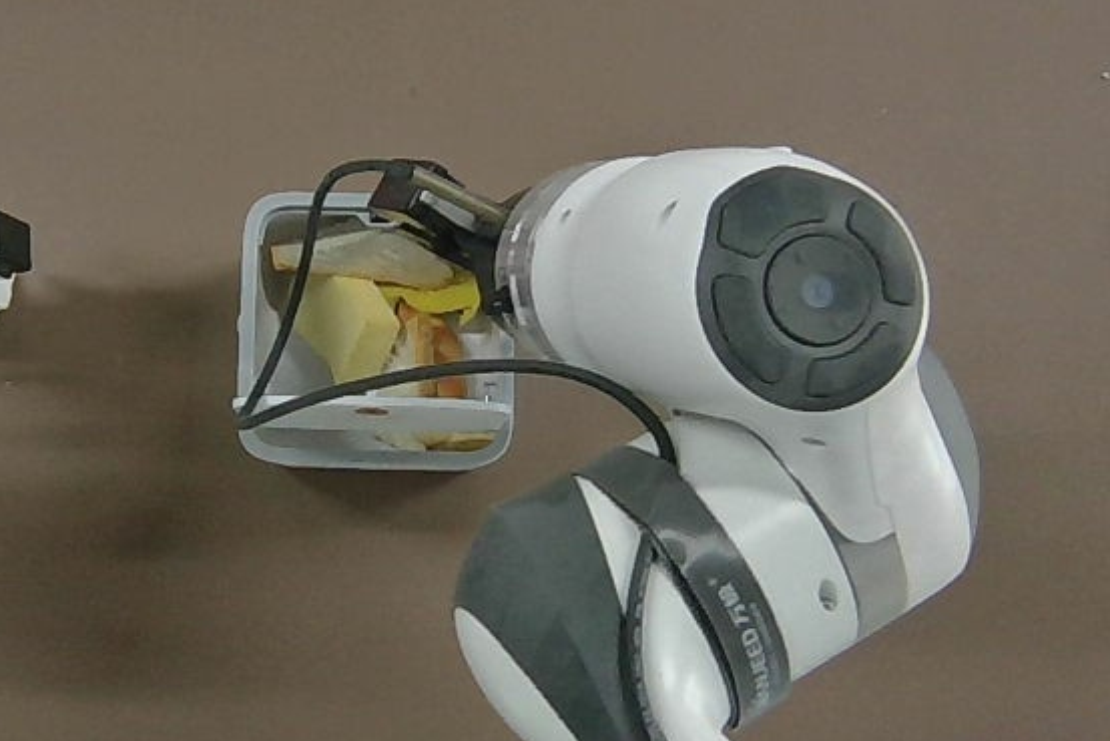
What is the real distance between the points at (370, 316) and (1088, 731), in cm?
51.5
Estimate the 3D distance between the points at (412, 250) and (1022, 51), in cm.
43.7
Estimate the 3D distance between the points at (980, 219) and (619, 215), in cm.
54.1
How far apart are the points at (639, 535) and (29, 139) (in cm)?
59.3
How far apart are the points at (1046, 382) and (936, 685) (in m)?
0.21
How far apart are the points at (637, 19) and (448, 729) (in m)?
0.48
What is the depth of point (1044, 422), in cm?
88.2
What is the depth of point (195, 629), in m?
0.85
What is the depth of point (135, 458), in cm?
87.0
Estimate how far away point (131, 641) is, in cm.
85.2
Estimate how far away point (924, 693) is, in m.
0.85
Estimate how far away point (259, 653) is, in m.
0.85
